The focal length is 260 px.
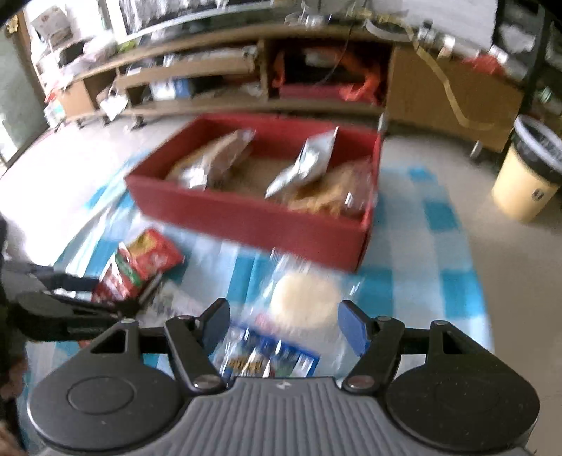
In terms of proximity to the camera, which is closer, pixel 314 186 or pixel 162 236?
pixel 314 186

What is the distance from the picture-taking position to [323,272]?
0.854 feet

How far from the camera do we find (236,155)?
0.34m

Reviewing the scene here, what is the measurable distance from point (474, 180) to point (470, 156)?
0.12m

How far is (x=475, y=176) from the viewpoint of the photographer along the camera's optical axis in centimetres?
70.7

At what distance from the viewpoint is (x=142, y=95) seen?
94.9cm

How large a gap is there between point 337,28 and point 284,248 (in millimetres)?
706

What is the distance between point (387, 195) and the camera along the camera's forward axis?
1.071ft

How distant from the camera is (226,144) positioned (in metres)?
0.33

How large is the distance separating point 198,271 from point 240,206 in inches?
3.56

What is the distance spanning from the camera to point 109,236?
30.9 cm

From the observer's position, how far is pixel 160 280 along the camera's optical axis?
0.25 m

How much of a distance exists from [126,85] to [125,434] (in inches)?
48.81

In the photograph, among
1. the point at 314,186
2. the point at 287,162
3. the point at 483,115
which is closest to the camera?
the point at 314,186

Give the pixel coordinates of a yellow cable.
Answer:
(445, 84)

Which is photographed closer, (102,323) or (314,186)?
(102,323)

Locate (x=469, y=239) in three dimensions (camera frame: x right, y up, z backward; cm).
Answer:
(49.9, 1.4, -57.5)

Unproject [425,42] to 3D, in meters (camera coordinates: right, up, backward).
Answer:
(0.395, 0.560, -0.480)
